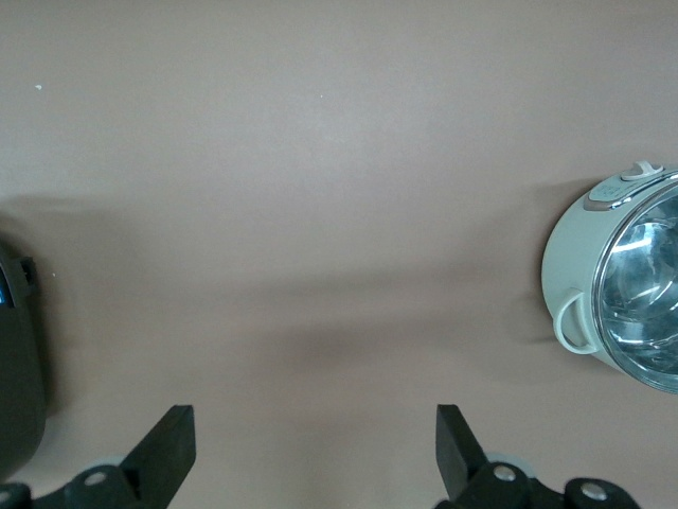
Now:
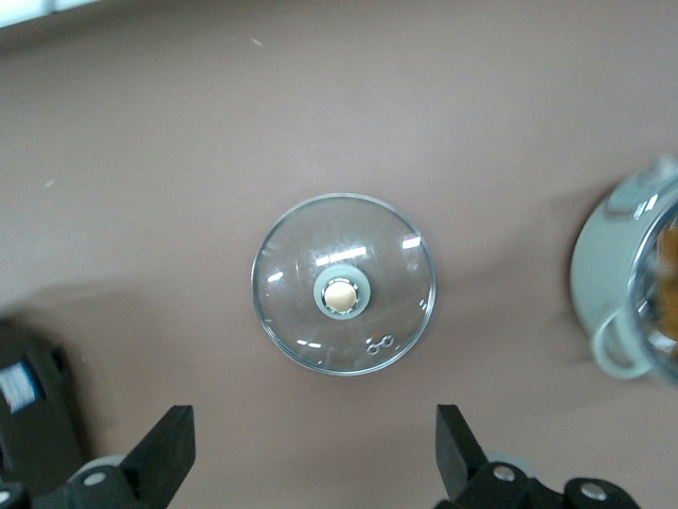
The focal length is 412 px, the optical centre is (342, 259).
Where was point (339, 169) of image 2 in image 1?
[343, 122]
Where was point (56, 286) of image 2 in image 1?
[34, 196]
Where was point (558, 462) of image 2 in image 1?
[501, 431]
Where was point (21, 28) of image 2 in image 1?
out of view
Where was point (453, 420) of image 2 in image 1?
on the gripper
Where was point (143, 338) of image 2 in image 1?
[120, 263]
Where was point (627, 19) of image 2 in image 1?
[637, 25]
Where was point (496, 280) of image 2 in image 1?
[474, 255]
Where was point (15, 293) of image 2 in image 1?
out of view
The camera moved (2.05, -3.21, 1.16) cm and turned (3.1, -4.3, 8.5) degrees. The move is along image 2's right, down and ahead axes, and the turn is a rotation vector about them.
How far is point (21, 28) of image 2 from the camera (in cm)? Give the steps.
In image 1: out of view, so can't triangulate
Depth by eye: about 51.5 cm
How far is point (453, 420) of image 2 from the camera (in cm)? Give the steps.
In image 1: it moves with the camera, so can't triangulate
Depth by eye: about 13.4 cm
